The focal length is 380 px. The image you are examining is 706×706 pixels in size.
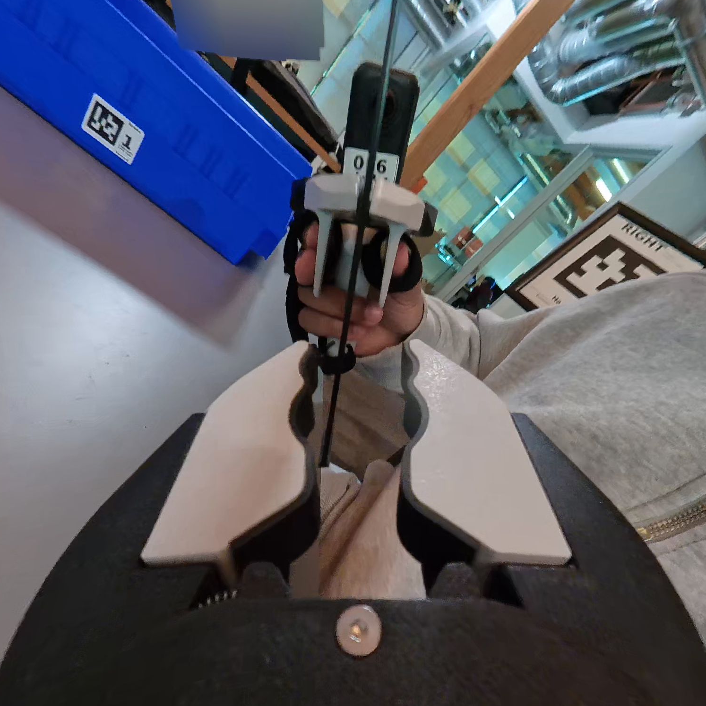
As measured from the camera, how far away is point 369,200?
16.0 cm

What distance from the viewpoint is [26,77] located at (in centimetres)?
30.7

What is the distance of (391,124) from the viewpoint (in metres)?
0.269

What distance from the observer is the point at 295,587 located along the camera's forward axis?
17.2 cm

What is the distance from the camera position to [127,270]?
25.7 cm

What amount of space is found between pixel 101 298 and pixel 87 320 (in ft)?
0.078

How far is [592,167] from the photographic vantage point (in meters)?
3.971

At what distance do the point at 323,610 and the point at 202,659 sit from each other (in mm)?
16

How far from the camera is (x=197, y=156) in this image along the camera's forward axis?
12.97 inches

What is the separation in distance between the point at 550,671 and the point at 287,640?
0.033 metres

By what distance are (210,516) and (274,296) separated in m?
0.350

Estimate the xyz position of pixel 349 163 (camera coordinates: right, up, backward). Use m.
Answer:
(-0.002, 0.137, -0.286)

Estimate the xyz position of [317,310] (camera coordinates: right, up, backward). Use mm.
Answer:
(-25, 29, -271)

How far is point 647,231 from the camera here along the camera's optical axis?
778mm

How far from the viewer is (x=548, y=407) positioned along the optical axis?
0.275 meters

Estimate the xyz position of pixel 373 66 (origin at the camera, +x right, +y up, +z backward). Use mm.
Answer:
(14, 184, -256)

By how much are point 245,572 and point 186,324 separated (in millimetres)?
228
